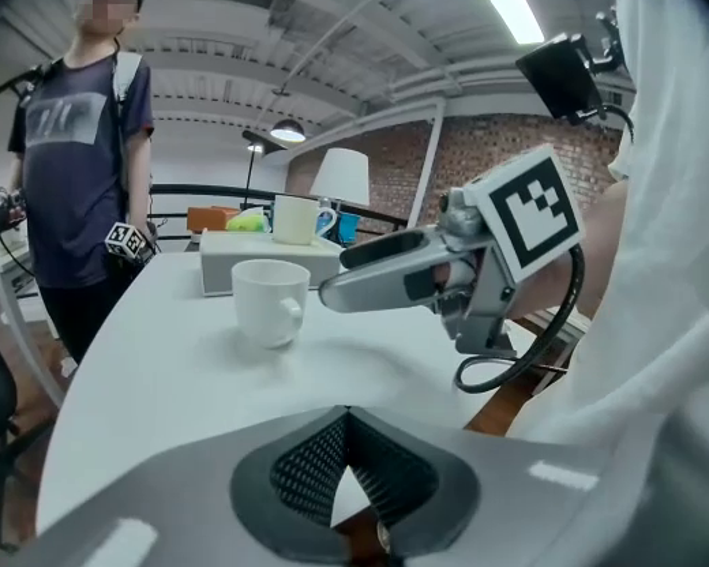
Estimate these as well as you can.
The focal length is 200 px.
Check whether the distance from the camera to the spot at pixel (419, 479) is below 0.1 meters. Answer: yes
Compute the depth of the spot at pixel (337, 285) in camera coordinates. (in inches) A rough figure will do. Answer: around 5 inches
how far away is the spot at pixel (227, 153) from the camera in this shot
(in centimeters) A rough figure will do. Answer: around 410 centimeters
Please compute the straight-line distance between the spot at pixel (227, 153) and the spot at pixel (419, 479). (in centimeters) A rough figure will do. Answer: around 601 centimeters
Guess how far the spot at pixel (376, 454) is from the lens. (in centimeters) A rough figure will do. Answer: around 7 centimeters
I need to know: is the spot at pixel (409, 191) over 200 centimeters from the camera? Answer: yes
